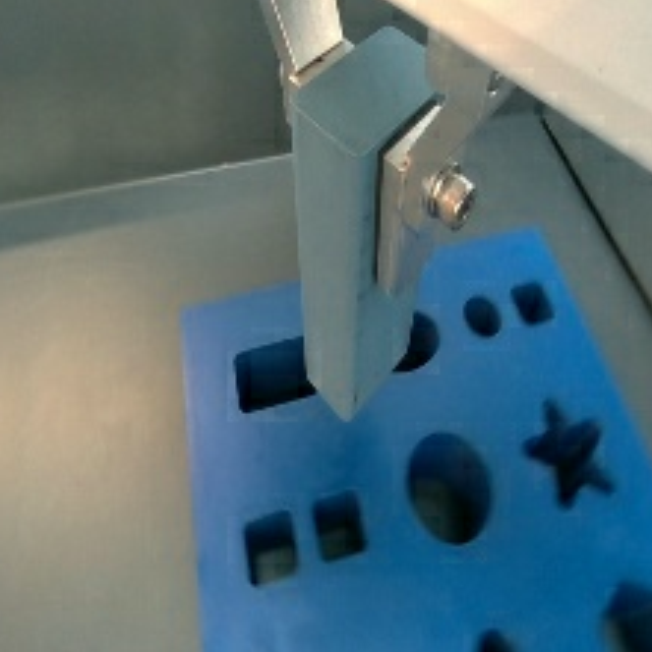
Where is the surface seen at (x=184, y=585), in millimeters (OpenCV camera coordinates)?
(-77, 106, 250)

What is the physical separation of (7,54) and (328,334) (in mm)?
295

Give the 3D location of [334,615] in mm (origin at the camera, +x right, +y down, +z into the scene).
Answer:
(4, 94, 199)

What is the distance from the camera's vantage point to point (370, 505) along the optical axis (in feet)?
0.721

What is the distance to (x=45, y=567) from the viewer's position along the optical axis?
0.826 ft

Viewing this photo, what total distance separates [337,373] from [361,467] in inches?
2.63

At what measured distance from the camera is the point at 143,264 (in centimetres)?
34.2

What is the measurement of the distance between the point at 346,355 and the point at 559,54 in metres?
0.108

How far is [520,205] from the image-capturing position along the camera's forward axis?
37.8cm

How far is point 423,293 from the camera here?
0.274 meters

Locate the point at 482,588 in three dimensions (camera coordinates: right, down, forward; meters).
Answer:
(0.071, 0.089, 0.205)

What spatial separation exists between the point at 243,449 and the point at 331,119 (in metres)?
0.148

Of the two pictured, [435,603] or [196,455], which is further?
[196,455]

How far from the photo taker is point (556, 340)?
26.1cm

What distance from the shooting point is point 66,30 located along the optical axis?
0.313 metres

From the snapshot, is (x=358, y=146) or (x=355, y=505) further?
(x=355, y=505)

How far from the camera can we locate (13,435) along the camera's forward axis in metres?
0.283

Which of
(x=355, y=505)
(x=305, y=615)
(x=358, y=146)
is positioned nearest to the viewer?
(x=358, y=146)

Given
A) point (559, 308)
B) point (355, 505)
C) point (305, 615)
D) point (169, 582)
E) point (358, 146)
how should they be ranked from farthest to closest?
1. point (559, 308)
2. point (169, 582)
3. point (355, 505)
4. point (305, 615)
5. point (358, 146)

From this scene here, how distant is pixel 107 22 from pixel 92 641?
11.45 inches

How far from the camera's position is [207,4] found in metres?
0.325

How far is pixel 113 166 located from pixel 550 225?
353mm

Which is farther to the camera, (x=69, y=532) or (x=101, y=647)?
(x=69, y=532)
